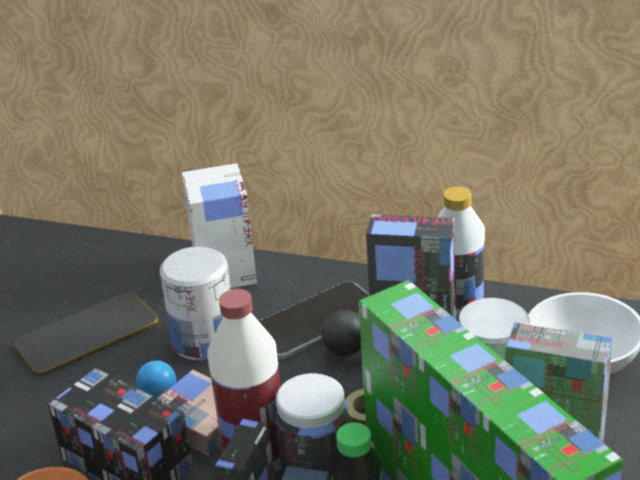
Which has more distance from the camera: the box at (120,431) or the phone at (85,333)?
phone
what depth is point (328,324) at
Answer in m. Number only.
1.32
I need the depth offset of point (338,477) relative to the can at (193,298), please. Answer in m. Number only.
-0.22
